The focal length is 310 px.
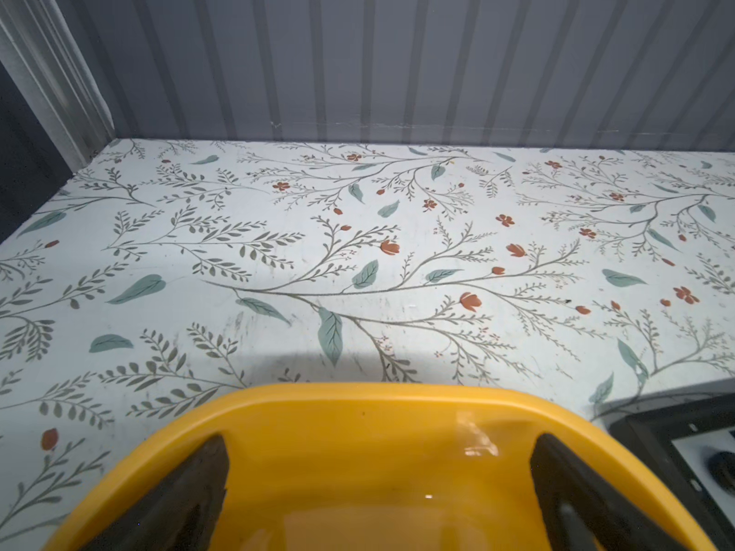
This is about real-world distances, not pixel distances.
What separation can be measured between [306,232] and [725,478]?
267mm

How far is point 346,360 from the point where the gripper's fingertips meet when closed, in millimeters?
87

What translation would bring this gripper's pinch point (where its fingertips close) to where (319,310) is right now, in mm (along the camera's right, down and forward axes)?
(-34, -30, 109)

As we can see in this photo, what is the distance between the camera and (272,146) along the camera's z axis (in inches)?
13.94

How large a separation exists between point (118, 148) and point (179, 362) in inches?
10.88

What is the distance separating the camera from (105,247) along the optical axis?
233 millimetres

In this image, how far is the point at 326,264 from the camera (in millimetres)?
232

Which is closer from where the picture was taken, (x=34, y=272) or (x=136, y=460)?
(x=136, y=460)

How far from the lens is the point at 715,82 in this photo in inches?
15.49

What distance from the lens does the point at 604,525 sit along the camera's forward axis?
64 mm

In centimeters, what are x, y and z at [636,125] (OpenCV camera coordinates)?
(38.7, -20.1, 42.7)

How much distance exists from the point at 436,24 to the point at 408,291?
0.300 metres

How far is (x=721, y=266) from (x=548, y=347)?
0.204 meters

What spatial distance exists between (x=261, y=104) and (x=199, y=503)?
1.313 feet

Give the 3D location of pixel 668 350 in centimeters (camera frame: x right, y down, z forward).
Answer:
(19.6, 4.6, 19.2)

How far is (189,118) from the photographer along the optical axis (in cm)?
38.8

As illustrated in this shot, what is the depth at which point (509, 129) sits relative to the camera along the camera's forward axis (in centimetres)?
42.1

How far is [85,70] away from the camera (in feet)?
1.140

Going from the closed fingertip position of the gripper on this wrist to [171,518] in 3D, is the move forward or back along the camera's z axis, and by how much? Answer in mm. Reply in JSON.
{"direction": "back", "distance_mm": 23}

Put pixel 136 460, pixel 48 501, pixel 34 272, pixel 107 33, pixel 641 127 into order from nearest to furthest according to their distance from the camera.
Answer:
pixel 136 460
pixel 48 501
pixel 34 272
pixel 107 33
pixel 641 127

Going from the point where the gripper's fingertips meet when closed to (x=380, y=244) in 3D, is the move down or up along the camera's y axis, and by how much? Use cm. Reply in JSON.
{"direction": "up", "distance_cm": 7.5}

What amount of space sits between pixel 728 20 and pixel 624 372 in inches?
18.35

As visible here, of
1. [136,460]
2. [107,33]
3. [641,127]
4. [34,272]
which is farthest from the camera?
[641,127]

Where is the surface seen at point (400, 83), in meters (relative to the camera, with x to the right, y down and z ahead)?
(0.041, -0.219, 0.376)

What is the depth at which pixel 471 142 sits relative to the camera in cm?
43.0

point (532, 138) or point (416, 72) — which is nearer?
point (416, 72)

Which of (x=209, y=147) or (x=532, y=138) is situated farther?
(x=532, y=138)
